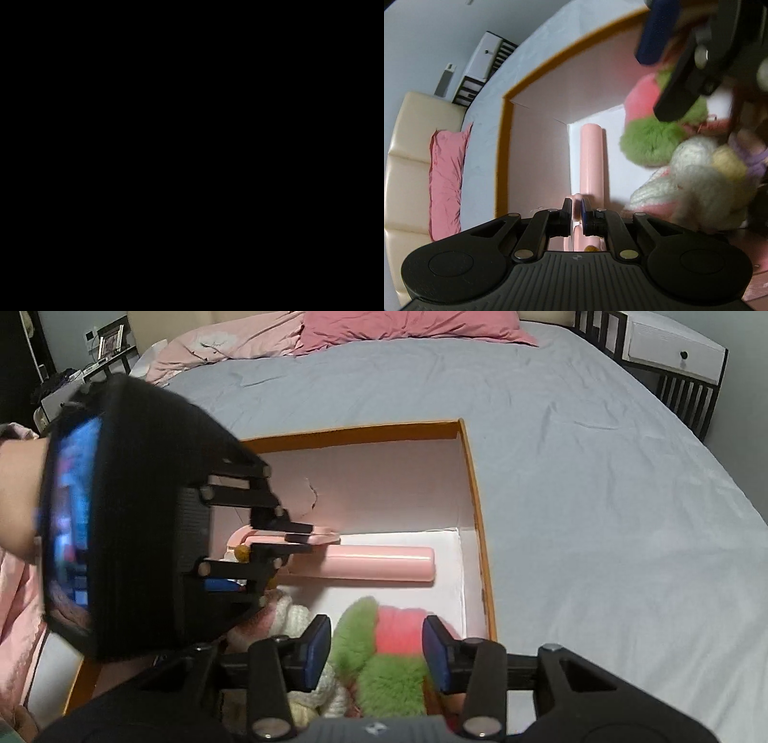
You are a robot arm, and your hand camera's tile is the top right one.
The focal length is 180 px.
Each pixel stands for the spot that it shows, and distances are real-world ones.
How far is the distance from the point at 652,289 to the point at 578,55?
0.432 ft

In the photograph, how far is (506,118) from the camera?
0.494 ft

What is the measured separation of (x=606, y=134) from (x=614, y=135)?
0.010 meters

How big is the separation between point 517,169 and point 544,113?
0.226 ft

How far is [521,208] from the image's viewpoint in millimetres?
151

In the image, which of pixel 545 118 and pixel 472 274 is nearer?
pixel 472 274

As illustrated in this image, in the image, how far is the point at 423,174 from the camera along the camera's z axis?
83.3cm

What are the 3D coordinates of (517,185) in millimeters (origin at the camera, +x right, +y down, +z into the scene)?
(-53, 22, 152)

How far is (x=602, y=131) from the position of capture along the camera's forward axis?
199 millimetres

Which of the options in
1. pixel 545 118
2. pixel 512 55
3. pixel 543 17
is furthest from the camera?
pixel 543 17

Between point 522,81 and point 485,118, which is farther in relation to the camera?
point 485,118

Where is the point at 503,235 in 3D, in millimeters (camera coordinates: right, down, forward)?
(-33, 34, 70)

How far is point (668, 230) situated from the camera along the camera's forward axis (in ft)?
0.237

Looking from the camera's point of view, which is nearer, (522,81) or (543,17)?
(522,81)

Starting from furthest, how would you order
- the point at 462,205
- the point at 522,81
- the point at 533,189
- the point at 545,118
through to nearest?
the point at 462,205
the point at 545,118
the point at 533,189
the point at 522,81

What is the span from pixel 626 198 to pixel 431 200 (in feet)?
3.832

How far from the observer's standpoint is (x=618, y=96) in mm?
165

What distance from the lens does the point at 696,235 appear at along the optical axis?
61 millimetres

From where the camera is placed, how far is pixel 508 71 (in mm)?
561

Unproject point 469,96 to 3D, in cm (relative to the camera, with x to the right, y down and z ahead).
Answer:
(-75.8, -45.2, 103.5)

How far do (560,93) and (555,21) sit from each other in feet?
1.379

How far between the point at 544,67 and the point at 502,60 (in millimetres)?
1259

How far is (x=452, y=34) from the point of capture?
0.925m
